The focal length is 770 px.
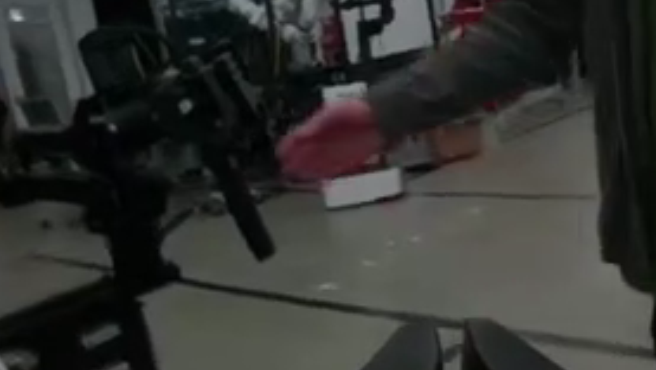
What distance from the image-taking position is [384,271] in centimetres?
325.6

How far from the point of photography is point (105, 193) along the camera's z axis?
2.846ft

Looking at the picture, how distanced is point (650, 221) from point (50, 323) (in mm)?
605

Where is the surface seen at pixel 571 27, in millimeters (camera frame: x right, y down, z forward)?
(236, -152, 731)

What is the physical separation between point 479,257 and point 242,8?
2605 millimetres

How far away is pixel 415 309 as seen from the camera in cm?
274.9

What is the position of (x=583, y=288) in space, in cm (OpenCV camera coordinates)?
(92.1, 37.0, 267.2)

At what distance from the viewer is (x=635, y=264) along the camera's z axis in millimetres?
679

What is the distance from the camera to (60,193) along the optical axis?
89.1 centimetres

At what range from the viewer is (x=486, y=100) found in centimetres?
73.3

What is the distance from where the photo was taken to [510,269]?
2979 mm

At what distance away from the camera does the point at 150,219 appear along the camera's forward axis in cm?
88.9

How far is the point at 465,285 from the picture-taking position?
2.881 meters

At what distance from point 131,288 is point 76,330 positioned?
8.1cm

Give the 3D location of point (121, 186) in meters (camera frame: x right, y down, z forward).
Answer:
(-0.224, 0.003, 0.866)
